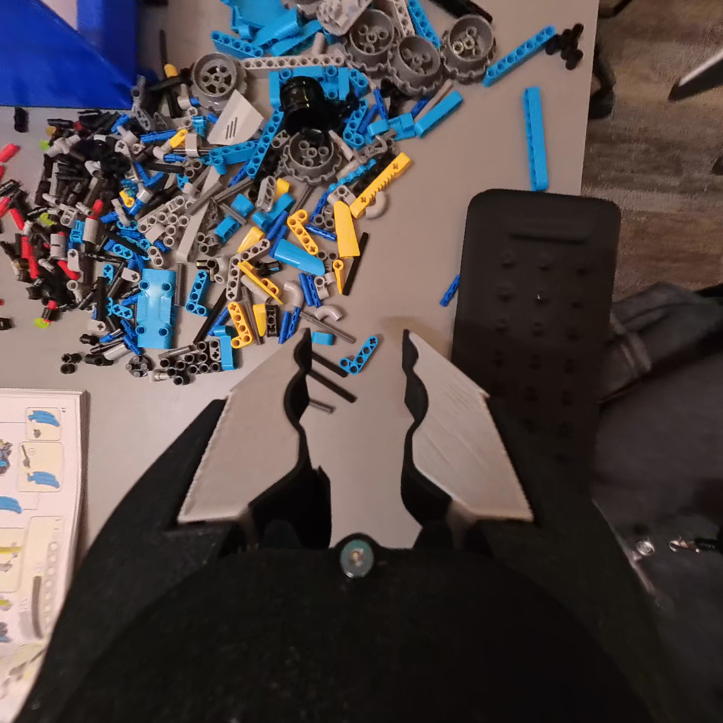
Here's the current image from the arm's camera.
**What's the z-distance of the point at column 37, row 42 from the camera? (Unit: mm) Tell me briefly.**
Around 168 millimetres.

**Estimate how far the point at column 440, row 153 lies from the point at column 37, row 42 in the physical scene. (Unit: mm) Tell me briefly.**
That's roughly 243 millimetres.

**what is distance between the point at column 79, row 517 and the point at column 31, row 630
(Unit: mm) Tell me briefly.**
Estimated: 81 millimetres.

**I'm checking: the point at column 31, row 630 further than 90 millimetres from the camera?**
yes

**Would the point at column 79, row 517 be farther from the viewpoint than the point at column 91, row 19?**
yes

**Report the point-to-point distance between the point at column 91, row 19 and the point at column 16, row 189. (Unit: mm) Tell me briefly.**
My estimate is 131 millimetres.

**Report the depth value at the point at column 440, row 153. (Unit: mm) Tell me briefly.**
It's roughly 219 millimetres from the lens.

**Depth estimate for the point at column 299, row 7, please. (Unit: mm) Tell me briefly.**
206 millimetres or so.

